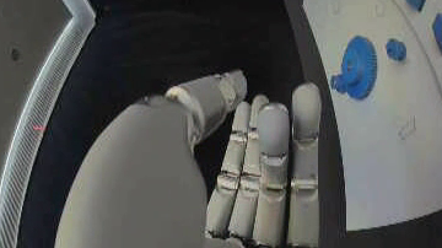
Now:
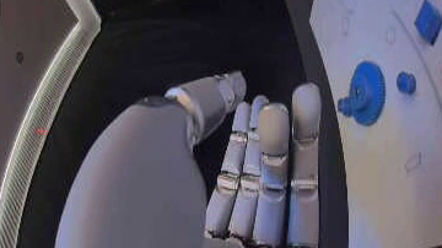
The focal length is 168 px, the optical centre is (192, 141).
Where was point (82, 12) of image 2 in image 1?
[77, 7]
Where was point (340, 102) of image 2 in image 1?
[333, 79]
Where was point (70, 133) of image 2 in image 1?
[67, 128]
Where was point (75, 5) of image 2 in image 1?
[69, 0]
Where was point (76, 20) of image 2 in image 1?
[71, 15]
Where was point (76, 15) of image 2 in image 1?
[71, 10]
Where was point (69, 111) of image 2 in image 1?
[66, 106]
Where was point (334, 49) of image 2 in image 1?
[326, 29]
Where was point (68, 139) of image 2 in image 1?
[65, 134]
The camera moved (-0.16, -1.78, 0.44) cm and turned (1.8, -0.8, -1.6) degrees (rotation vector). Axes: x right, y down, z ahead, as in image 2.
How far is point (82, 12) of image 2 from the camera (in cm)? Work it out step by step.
Same point in image 1: (77, 7)
Lens distortion: too large to triangulate
Estimated depth: about 116.9 cm
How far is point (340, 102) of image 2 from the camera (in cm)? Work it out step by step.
Same point in image 1: (333, 79)
Lens distortion: too large to triangulate
Estimated depth: about 18.3 cm
